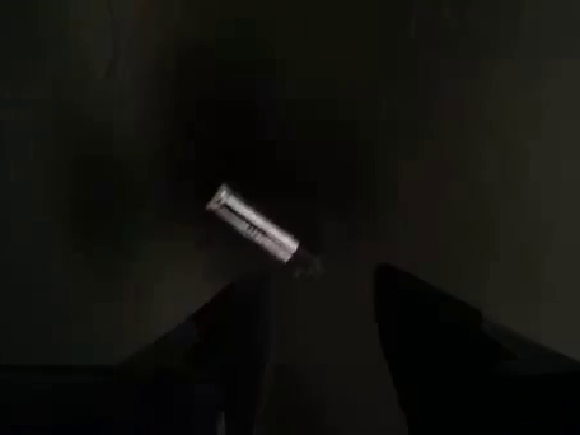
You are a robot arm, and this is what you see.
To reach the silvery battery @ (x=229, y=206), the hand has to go left.
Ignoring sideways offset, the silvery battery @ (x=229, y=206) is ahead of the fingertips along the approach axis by 2.8 cm.
